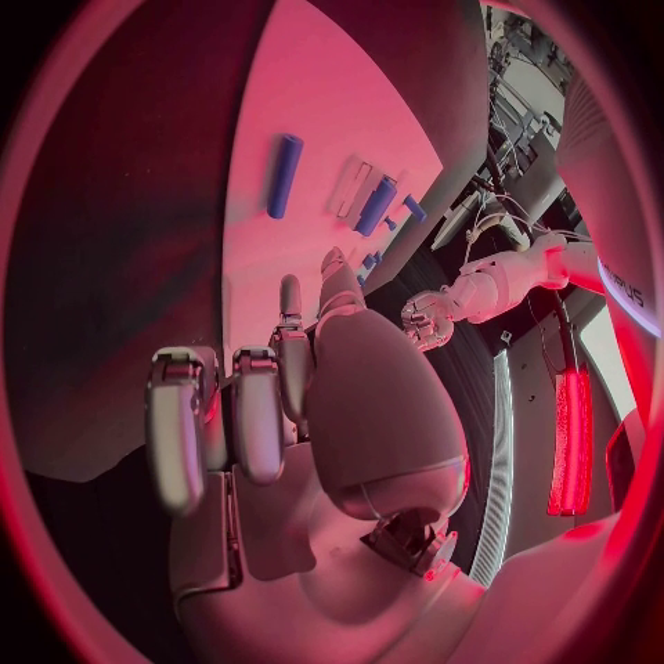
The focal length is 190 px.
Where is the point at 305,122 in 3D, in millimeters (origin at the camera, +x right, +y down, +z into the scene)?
(-15, -114, 96)

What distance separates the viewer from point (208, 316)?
0.564 feet

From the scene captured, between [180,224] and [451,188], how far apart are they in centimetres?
64.3

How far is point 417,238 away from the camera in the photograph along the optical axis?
0.597m

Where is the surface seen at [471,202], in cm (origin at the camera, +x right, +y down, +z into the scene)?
(126.7, -90.5, 119.2)

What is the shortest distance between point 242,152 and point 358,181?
4.57 inches

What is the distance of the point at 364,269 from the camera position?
38.9cm

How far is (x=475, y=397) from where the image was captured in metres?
1.456

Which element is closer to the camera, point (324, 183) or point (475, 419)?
point (324, 183)

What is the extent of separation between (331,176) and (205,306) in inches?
6.17

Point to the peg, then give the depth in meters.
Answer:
[284,176], 0.105 meters

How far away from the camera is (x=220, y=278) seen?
0.152 m

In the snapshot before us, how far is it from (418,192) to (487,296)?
0.724 feet

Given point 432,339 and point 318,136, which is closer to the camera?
point 318,136

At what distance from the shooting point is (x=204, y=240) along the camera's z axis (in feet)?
0.371

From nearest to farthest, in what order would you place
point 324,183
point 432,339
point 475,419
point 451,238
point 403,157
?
point 324,183, point 403,157, point 432,339, point 475,419, point 451,238

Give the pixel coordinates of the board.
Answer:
(298, 98)

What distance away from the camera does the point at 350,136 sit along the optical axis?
0.126 m

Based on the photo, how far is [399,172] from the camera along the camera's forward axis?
0.210 m
